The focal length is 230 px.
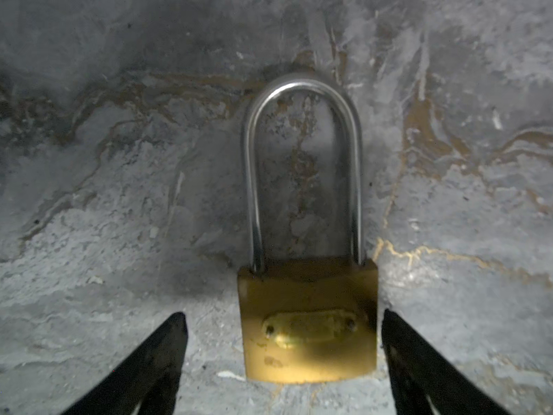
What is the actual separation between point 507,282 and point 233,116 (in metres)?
0.134

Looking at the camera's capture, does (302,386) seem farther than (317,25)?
Yes

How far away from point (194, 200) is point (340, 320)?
0.253 feet

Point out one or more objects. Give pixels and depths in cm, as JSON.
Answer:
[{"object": "brass padlock", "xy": [308, 323], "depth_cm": 9.3}, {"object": "long steel shackle", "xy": [252, 180], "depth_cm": 9.8}]

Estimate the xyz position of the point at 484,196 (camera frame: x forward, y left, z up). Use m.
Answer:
(0.090, -0.084, 0.004)

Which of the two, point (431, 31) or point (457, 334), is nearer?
point (431, 31)

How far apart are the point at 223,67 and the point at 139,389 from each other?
0.105 meters

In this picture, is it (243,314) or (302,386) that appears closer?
(243,314)

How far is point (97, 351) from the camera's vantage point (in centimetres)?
13.1

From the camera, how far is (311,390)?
12.1 cm

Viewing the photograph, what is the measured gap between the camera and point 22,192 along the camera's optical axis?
0.378 ft

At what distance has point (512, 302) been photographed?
98 millimetres

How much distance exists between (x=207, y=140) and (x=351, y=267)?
0.256 feet

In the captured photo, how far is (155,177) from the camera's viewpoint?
105 millimetres

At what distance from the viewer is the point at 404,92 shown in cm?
8.5

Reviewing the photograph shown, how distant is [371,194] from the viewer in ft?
0.314

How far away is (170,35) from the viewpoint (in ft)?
0.299

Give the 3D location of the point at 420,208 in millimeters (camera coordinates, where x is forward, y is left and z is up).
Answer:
(94, -60, 0)
